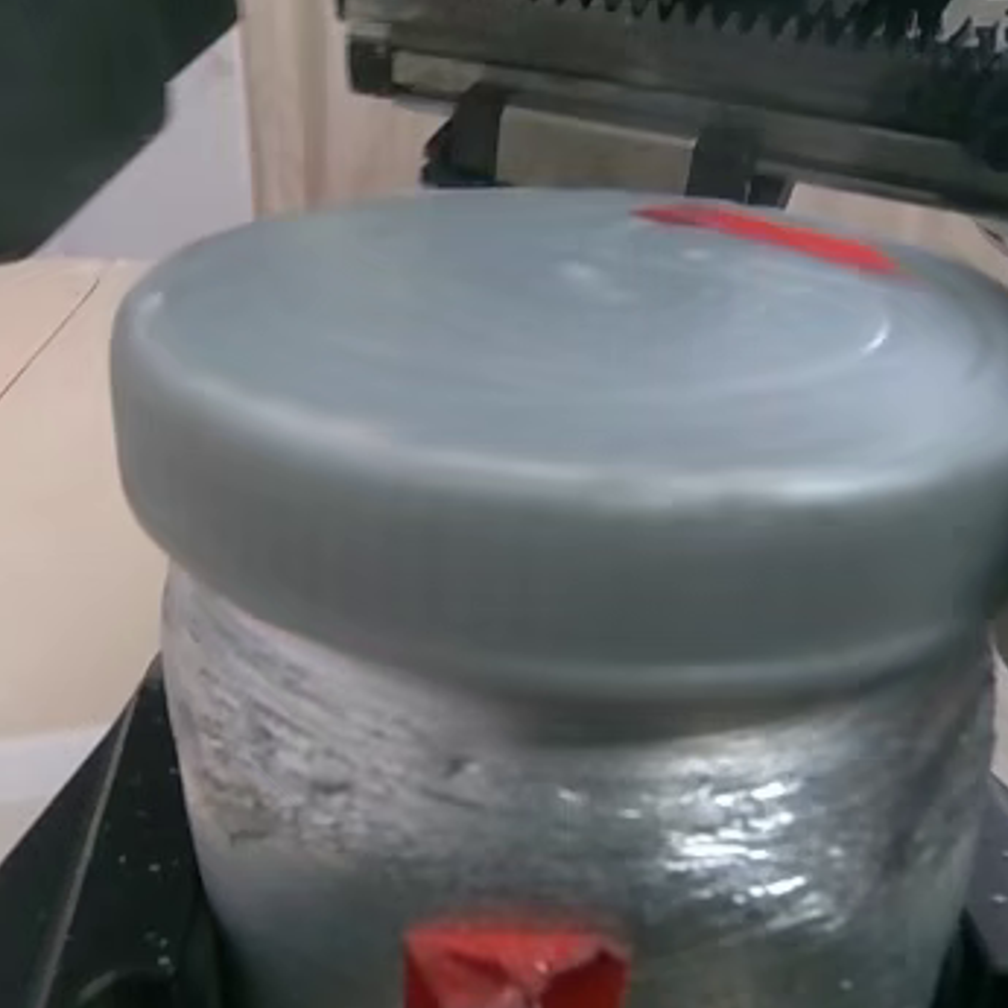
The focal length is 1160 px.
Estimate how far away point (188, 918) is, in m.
0.062
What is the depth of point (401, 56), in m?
0.118
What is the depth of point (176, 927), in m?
0.061
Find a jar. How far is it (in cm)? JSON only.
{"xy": [597, 527], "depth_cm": 5.0}
